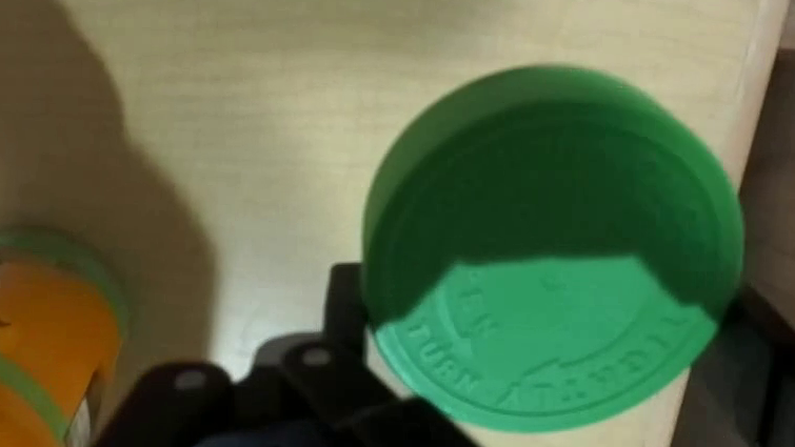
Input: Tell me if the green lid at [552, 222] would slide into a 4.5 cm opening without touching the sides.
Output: no
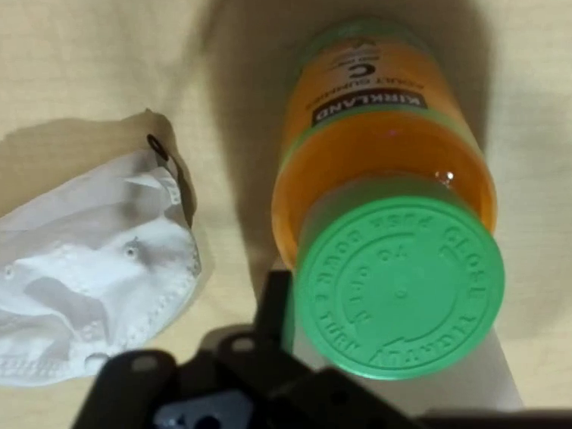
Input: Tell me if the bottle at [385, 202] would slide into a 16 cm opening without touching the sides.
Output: yes
